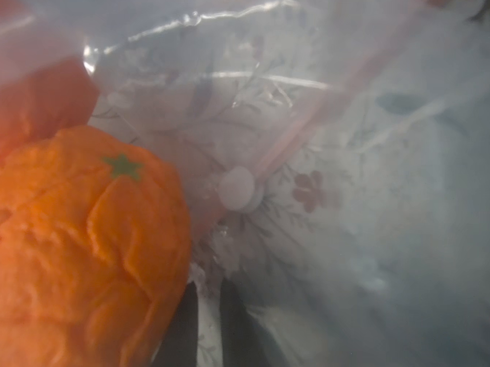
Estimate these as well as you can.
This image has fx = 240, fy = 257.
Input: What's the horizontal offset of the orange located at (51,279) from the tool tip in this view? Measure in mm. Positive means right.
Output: -39
